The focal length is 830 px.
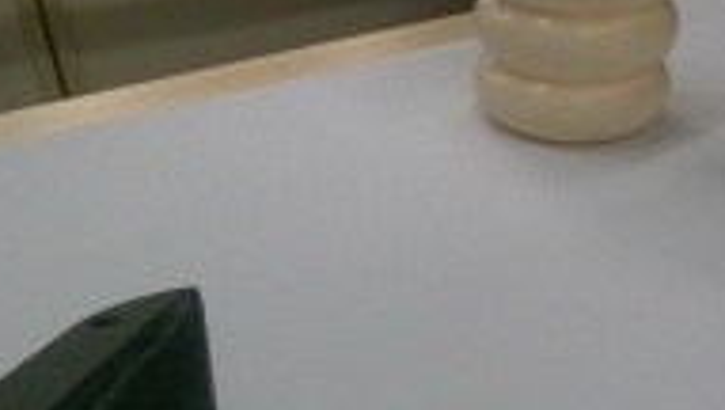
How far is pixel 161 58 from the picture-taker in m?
1.66

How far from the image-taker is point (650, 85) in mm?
395

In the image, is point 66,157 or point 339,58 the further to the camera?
point 339,58

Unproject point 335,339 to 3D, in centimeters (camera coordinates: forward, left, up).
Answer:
(28.5, 0.8, -4.6)

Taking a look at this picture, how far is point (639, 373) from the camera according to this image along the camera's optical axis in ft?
0.83

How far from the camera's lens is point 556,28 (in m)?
0.38

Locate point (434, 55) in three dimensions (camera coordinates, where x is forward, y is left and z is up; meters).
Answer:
(0.530, -0.048, 0.095)

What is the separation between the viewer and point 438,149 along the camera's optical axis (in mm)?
410

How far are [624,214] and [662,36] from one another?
0.332 ft

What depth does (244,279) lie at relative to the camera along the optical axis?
322 mm

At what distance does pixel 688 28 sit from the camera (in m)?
0.56

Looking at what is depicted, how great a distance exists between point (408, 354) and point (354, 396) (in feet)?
0.08

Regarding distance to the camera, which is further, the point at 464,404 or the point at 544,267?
the point at 544,267

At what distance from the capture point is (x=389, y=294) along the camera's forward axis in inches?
12.05

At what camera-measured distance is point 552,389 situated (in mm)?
253

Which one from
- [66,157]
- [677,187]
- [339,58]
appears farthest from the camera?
[339,58]

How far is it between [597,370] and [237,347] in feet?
0.40

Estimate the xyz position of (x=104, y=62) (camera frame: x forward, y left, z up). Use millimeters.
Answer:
(1614, 448, 252)

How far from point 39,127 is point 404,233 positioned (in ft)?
0.88

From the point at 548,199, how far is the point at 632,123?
7.5cm

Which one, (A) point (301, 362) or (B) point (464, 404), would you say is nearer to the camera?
(B) point (464, 404)

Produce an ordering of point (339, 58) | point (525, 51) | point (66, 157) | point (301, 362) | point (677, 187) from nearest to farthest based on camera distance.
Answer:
point (301, 362) → point (677, 187) → point (525, 51) → point (66, 157) → point (339, 58)

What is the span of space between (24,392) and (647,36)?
0.36m
